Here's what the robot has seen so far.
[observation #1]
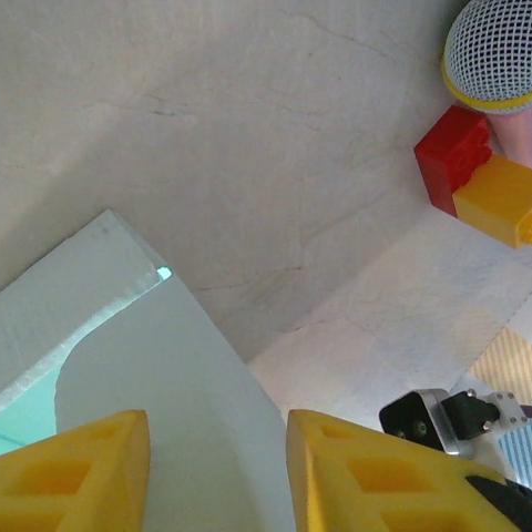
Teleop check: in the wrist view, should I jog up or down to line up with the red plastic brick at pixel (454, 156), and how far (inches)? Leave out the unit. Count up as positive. 1.0
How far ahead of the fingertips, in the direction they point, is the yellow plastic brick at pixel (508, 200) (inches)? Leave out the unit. 6.1
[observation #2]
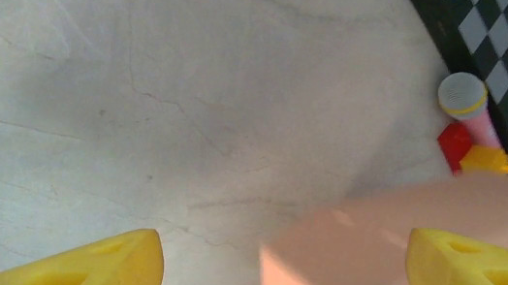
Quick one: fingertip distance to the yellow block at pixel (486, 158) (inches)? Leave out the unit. 16.7
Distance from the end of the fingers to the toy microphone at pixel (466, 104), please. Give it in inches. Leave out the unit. 15.6
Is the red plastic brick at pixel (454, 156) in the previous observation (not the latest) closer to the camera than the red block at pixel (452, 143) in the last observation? yes
